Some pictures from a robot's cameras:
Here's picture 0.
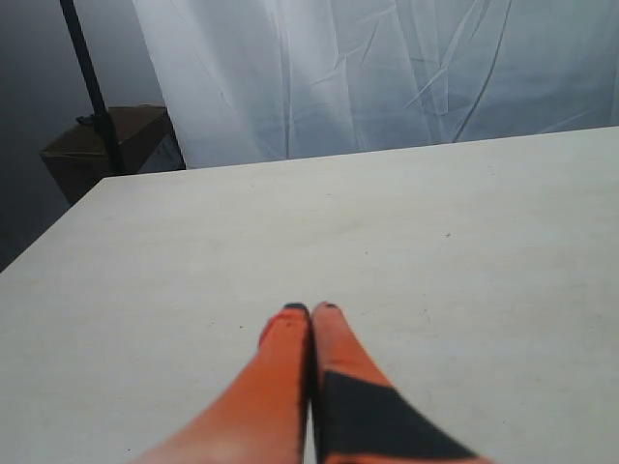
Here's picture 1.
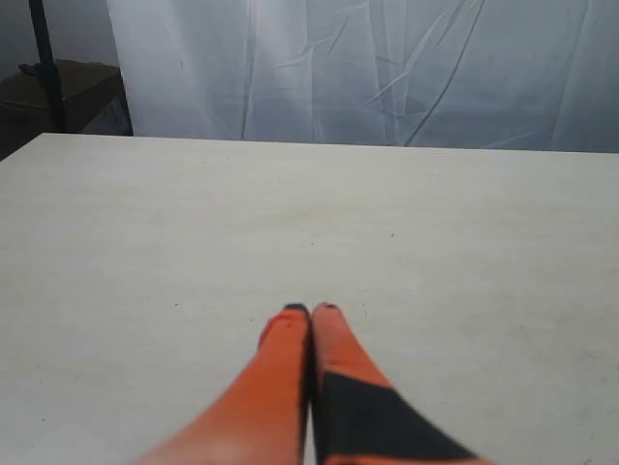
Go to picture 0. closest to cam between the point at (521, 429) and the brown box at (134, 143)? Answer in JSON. {"estimate": "point at (521, 429)"}
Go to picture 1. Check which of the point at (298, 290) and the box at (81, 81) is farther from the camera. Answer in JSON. {"estimate": "box at (81, 81)"}
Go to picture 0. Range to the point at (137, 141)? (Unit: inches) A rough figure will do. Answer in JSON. {"estimate_in": 36}
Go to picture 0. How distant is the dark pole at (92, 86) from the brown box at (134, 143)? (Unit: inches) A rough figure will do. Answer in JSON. {"estimate_in": 5}
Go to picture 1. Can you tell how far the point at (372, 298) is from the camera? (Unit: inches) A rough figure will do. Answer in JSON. {"estimate_in": 16}
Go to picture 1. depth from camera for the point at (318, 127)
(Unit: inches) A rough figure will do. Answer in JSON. {"estimate_in": 32}
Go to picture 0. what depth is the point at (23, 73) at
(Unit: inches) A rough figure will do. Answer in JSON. {"estimate_in": 38}
